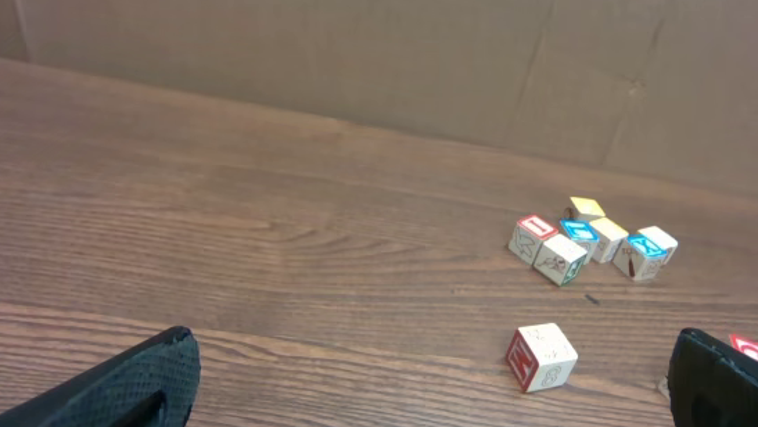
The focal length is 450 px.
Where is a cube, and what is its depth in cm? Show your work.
Position in the image: (639, 257)
Opposite edges: (621, 246), (659, 270)
Size in pixels = √((659 - 621)² + (270 - 246)²) = 45 px
Real size ≈ 4.2 cm
Depth = focal length × real size / size in pixels = 450 × 4.2 / 45 = 42.0 cm
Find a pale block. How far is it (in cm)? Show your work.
Position in the image: (611, 233)
Opposite edges: (593, 253), (613, 222)
Size in pixels = √((613 - 593)² + (253 - 222)²) = 37 px
Real size ≈ 3.7 cm
Depth = focal length × real size / size in pixels = 450 × 3.7 / 37 = 45.0 cm
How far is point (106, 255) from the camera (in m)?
0.313
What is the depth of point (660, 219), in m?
0.538
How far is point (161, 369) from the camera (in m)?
0.078
